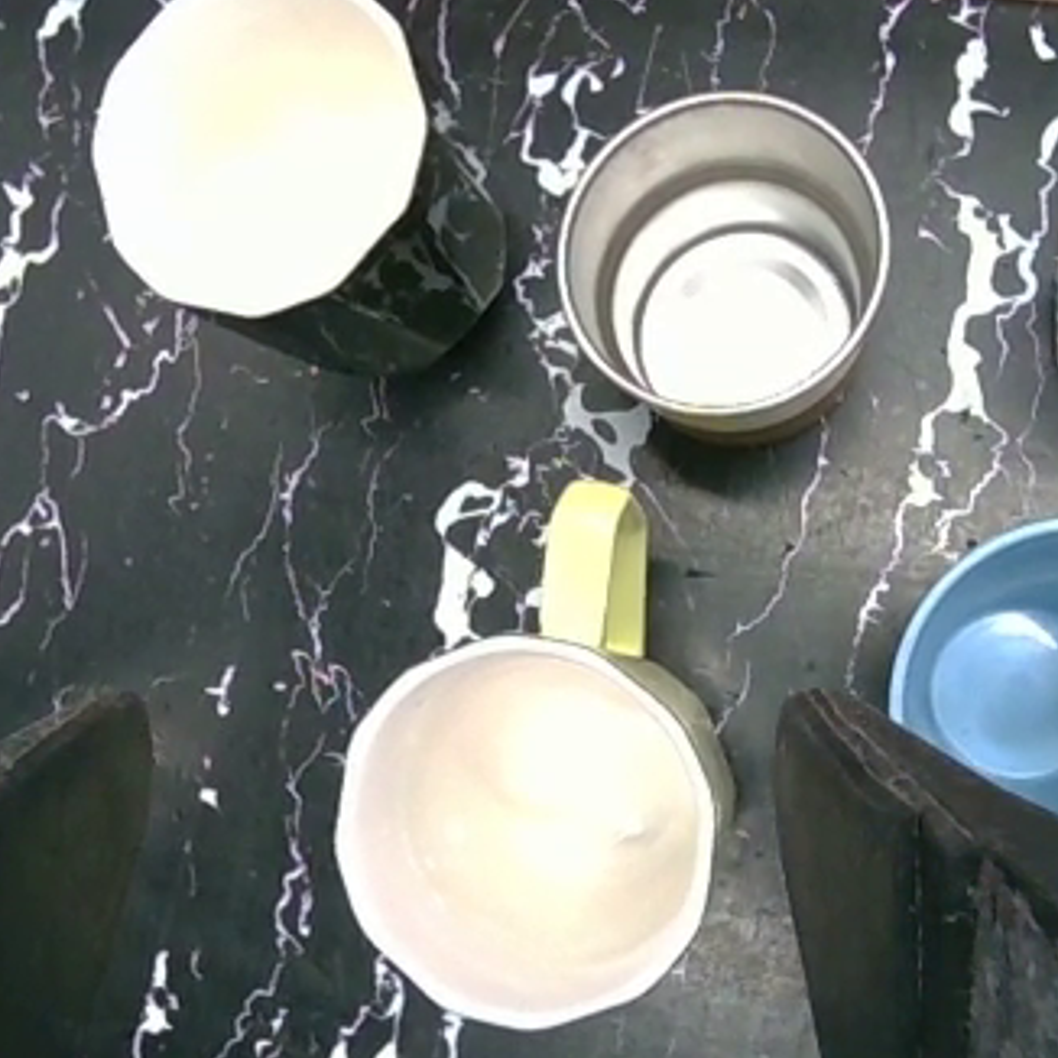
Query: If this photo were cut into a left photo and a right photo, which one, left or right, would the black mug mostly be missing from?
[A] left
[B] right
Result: [B]
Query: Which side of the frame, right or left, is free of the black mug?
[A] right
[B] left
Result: [A]
